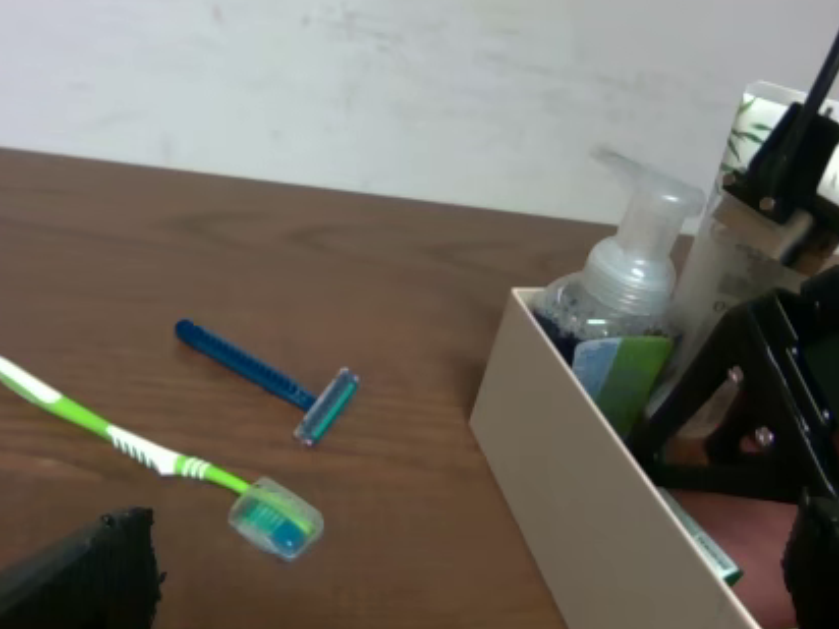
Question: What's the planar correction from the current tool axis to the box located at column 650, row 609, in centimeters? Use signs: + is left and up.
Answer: [-6.6, -12.1]

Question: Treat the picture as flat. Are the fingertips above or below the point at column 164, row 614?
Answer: above

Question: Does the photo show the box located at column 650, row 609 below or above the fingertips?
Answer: below

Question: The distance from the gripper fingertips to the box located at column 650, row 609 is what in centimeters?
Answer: 16.2

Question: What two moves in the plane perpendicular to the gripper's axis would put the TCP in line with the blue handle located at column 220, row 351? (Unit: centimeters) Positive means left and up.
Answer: [13.6, -11.7]

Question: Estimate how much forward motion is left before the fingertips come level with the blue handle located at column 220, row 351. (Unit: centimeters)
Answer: 25.4

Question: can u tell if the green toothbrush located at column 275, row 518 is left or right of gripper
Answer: left

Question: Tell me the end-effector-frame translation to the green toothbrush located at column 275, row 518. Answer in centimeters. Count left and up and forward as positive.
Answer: [8.0, -13.8, 14.6]

